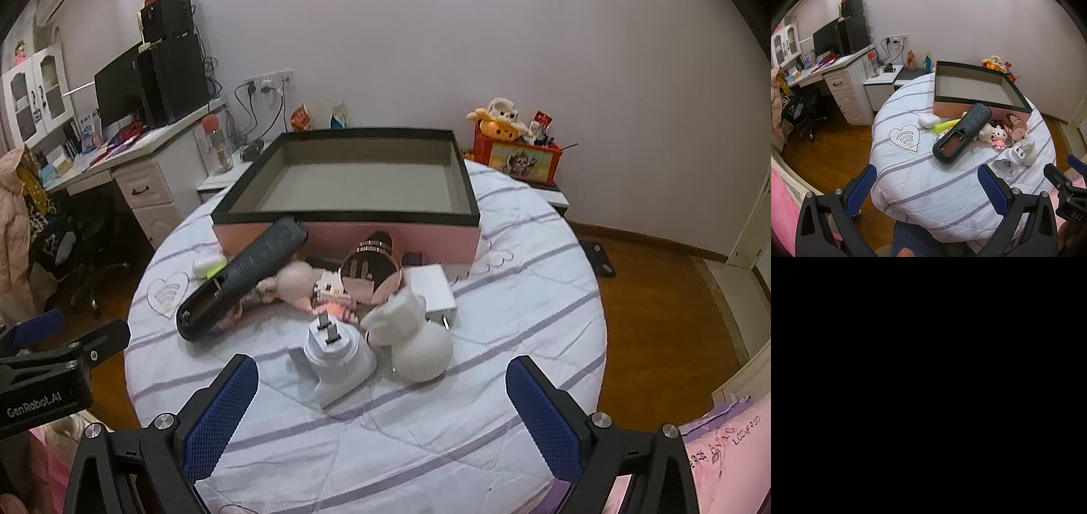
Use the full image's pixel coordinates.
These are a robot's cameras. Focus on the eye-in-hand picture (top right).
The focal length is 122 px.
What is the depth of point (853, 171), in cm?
90.0
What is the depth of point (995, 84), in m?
0.412
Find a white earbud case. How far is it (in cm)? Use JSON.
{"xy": [929, 121], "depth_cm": 26.0}
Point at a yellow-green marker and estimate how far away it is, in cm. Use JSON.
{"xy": [945, 125], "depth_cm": 25.7}
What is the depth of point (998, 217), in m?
0.143
